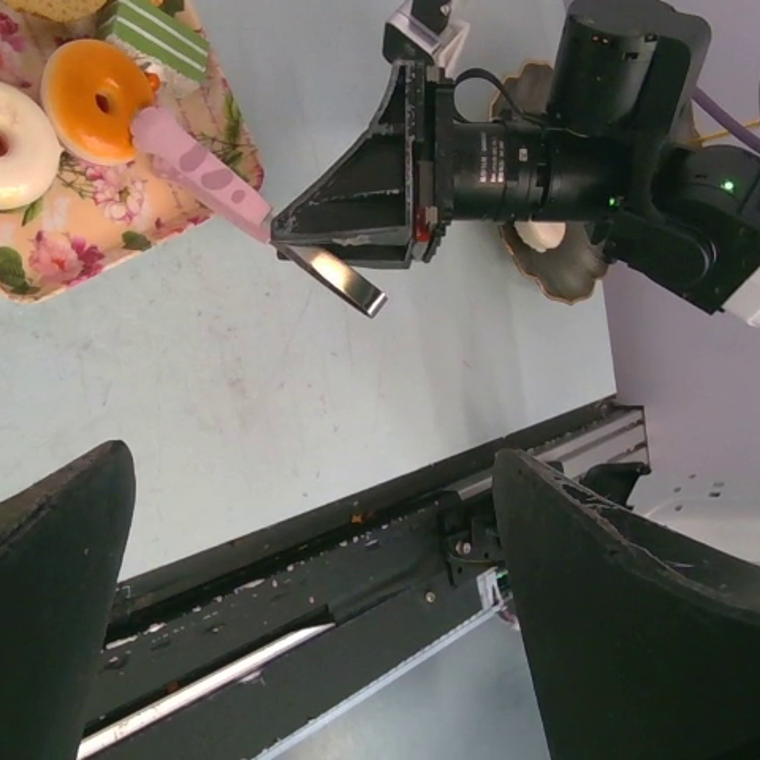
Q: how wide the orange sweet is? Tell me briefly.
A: My estimate is 0.052 m.
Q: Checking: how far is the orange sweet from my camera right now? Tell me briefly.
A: I'd say 0.389 m.
